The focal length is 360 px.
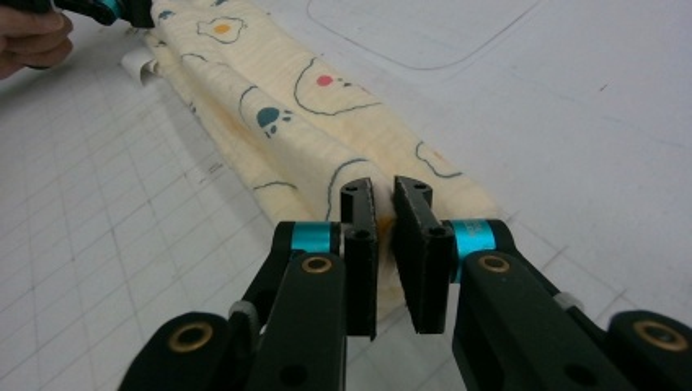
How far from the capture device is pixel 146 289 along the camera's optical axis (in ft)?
0.53

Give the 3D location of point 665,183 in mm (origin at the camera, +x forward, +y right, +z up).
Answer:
(121, 109, 4)

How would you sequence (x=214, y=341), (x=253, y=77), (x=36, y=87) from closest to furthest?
1. (x=214, y=341)
2. (x=253, y=77)
3. (x=36, y=87)

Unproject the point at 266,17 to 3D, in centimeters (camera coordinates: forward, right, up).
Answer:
(24.3, -5.4, 12.3)

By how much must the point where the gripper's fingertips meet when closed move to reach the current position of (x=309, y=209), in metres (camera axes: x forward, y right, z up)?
(0.027, -0.023, 0.001)

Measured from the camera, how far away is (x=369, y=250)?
0.07 meters

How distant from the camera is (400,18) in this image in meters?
0.22

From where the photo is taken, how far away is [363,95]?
0.17 metres

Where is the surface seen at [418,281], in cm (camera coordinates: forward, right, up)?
(7.8, 1.6, -1.9)

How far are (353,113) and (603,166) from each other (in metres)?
0.10

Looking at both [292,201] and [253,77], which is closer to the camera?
[292,201]

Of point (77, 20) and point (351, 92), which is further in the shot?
point (77, 20)

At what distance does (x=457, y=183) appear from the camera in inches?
4.34

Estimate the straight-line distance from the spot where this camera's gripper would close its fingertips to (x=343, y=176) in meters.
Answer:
0.02

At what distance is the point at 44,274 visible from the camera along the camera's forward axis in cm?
18.7

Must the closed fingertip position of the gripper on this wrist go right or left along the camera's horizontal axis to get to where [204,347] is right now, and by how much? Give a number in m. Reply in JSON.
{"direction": "left", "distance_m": 0.029}

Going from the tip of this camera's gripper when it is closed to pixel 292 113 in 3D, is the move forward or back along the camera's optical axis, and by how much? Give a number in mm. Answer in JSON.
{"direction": "forward", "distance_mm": 44}

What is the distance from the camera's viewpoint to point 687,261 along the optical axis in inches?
4.21

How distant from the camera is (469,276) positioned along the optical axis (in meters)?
0.07

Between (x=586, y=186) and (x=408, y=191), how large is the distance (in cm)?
8.0

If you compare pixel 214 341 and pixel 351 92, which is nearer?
pixel 214 341

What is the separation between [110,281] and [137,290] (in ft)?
0.07

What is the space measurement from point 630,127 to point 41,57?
40.0 cm

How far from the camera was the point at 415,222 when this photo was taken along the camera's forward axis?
0.260ft

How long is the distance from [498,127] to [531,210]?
42mm

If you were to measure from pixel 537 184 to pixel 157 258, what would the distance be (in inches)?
6.70

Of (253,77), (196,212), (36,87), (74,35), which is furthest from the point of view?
(74,35)
